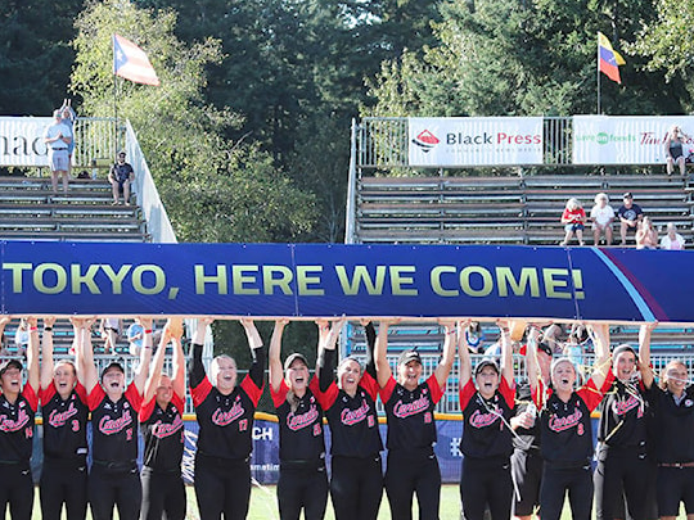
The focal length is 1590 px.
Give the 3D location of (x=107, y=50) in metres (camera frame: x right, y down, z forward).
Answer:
(-7.41, -6.47, 48.83)

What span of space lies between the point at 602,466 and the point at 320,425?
2.27 m

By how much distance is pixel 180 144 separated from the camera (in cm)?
4778

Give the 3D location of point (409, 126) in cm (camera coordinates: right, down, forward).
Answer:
(132, -284, 3372)

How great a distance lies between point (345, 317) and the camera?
12.7 m

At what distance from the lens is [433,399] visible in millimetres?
12518

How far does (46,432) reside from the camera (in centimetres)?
1219

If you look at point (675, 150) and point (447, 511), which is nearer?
point (447, 511)

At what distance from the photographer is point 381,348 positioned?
12545mm

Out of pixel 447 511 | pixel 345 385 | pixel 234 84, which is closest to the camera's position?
pixel 345 385

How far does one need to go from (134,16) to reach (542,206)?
21.0 metres

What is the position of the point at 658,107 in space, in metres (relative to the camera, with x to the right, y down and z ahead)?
(9.15, -4.49, 46.82)

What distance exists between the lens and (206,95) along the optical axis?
57.2m

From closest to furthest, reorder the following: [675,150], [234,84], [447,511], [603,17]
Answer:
[447,511] < [675,150] < [603,17] < [234,84]

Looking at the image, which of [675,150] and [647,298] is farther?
[675,150]

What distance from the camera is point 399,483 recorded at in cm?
1227

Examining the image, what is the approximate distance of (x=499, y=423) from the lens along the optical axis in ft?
40.8

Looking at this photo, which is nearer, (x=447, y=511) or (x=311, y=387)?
(x=311, y=387)

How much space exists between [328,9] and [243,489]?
51556mm

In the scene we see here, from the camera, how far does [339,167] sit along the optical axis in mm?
54591

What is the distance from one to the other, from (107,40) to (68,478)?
38.3 m

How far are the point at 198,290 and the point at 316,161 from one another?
4218 cm

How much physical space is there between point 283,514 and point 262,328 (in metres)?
32.3
